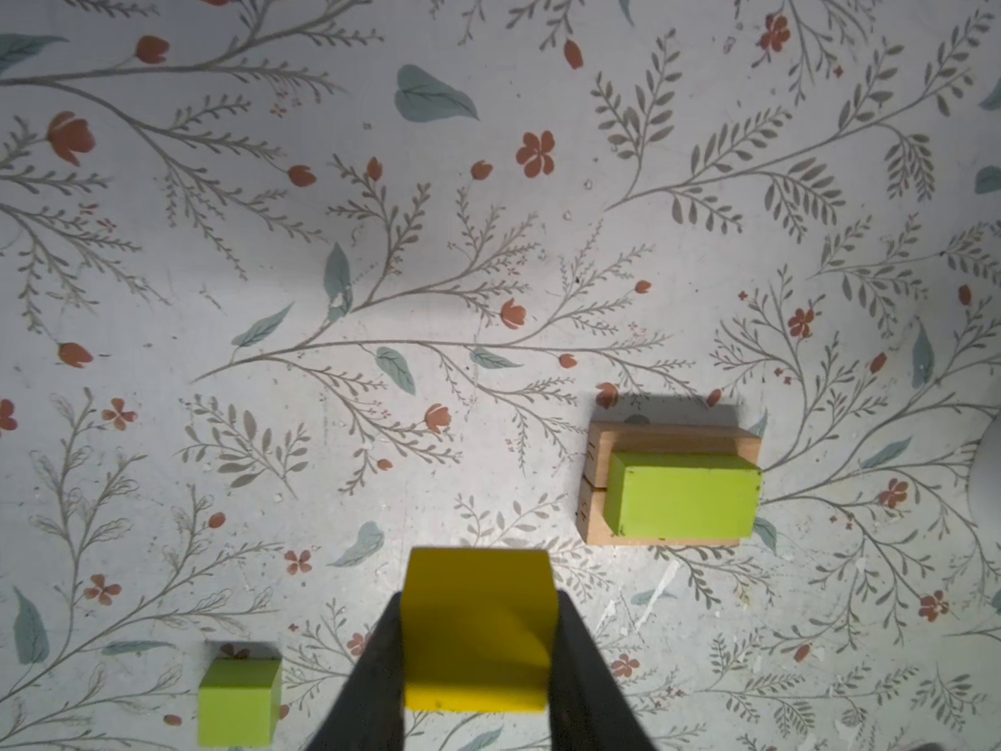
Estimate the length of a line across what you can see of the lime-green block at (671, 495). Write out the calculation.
Physical span ≈ 6.3 cm
Edges: (606, 494), (758, 498)
Apparent span = √((758 - 606)² + (498 - 494)²) = 152 px
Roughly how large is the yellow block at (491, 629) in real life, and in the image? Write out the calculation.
Physical span ≈ 3.0 cm
Edges: (402, 629), (555, 629)
Apparent span = 555 - 402 = 153 px
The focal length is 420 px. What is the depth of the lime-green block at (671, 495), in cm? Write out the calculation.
Depth = focal length · physical span / apparent span = 420 · 6.3 / 152 = 17.4 cm
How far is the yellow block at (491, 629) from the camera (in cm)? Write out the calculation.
Depth = focal length · physical span / apparent span = 420 · 3.0 / 153 = 8.2 cm
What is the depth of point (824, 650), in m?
0.234
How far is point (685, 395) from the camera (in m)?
0.197
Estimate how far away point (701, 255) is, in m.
0.186
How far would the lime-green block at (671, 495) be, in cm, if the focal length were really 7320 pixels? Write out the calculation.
Depth = focal length · physical span / apparent span = 7320 · 6.3 / 152 = 303.4 cm
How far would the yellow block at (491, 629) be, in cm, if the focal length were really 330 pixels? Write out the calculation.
Depth = focal length · physical span / apparent span = 330 · 3.0 / 153 = 6.5 cm
